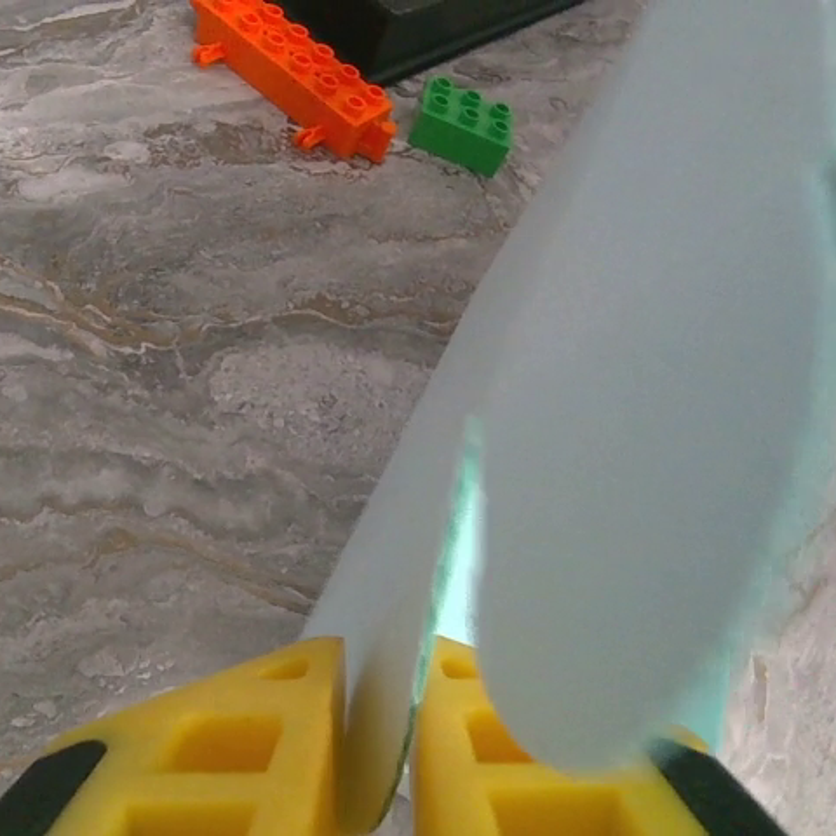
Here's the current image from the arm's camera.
Question: how should u move the fingers to reach the paper box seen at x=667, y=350 (side, height, depth)
Reply in plain English.
Answer: 2.4 cm right, 5.2 cm up and 1.5 cm back in the gripper frame.

Question: How far away does the green brick seen at x=462, y=126 sit from the point where this was shot? Tell me briefly.
Answer: Roughly 32.8 cm from the viewpoint.

Question: Guess how far the orange brick seen at x=293, y=72 is from the lens. Tell me briefly.
Answer: About 30.7 cm from the camera.

Question: lateral delta fingertips to the orange brick seen at x=293, y=72
Tell me briefly.
Answer: Should be 3.6 cm left.

Question: Gripper needs to face the green brick seen at x=462, y=126. What's the shift across and up/down? Tell me briefly.
Answer: The move is 4.4 cm right and 5.8 cm up.

Question: How much should the hand move up or down, in its own frame, to line up with the orange brick seen at x=293, y=72? Tell me briefly.
Answer: 8.1 cm up in the wrist view.

